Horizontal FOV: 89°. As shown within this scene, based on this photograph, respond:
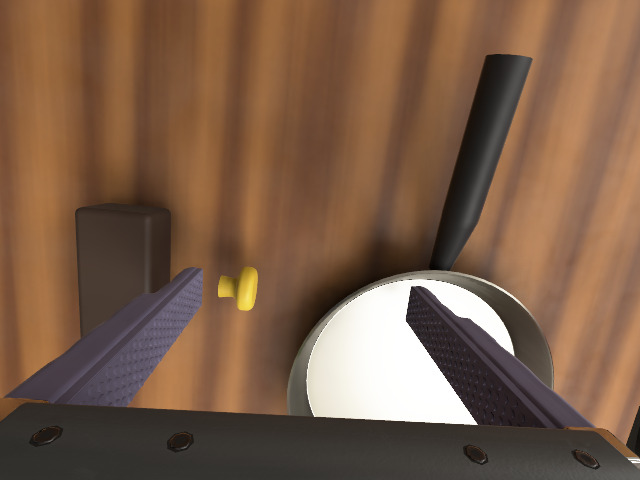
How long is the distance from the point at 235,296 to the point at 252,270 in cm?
1.9

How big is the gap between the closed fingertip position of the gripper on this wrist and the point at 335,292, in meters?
0.041

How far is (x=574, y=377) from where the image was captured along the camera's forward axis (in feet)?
0.869

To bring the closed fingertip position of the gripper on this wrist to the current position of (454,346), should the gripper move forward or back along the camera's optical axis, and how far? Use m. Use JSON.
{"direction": "back", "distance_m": 0.058}

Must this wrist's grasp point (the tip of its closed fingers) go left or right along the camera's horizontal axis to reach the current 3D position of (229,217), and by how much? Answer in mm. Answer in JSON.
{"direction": "left", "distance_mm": 55}

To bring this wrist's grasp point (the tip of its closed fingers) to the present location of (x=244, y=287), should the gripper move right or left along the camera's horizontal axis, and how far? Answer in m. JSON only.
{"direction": "left", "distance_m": 0.038}

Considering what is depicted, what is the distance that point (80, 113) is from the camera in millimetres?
209

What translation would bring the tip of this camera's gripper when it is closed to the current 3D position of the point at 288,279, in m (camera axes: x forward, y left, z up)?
(0.032, 0.015, 0.006)

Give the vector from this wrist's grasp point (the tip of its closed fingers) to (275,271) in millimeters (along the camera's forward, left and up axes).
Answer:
(30, 24, 12)

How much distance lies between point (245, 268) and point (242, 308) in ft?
0.082

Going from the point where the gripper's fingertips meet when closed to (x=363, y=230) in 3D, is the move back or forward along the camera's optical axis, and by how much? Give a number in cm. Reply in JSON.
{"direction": "forward", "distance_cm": 2.7}

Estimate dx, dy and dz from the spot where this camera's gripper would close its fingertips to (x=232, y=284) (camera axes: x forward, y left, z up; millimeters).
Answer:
(1, 47, 7)

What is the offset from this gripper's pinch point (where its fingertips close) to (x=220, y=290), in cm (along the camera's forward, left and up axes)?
(-0.1, 5.5, 0.3)

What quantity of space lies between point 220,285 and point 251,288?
21 millimetres

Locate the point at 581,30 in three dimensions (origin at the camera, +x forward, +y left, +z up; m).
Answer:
(0.211, -0.169, 0.135)

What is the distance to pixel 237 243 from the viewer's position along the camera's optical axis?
0.230 metres

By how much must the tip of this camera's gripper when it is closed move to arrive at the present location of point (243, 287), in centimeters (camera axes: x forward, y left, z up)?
(-0.7, 3.9, 0.6)

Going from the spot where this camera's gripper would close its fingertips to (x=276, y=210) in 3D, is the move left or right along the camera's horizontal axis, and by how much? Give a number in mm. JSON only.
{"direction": "left", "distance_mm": 22}

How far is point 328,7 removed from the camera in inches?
7.96

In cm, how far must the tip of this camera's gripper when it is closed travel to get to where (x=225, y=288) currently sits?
5.2
